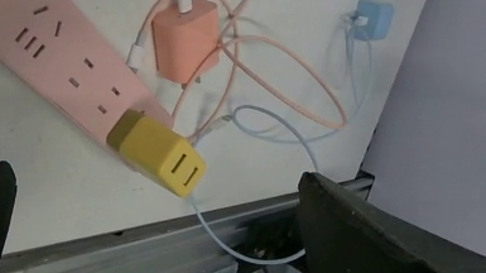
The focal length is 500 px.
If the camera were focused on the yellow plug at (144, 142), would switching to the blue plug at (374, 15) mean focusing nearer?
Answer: no
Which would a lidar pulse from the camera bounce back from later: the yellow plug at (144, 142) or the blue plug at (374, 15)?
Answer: the blue plug
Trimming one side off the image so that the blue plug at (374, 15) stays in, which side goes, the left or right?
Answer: left
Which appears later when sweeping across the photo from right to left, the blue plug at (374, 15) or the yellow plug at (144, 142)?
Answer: the yellow plug
